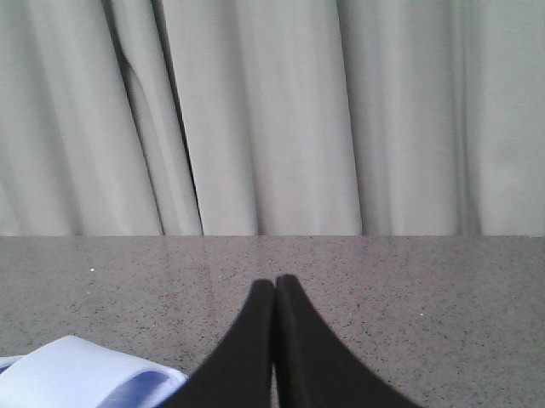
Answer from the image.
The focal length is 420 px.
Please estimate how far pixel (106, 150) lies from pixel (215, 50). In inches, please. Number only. 9.8
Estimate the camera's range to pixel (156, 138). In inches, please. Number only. 26.6
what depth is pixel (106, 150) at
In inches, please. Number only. 27.1
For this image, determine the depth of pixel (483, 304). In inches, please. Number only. 17.4
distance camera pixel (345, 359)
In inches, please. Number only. 2.9
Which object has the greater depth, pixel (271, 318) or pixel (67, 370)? pixel (67, 370)
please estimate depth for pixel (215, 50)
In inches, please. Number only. 23.6
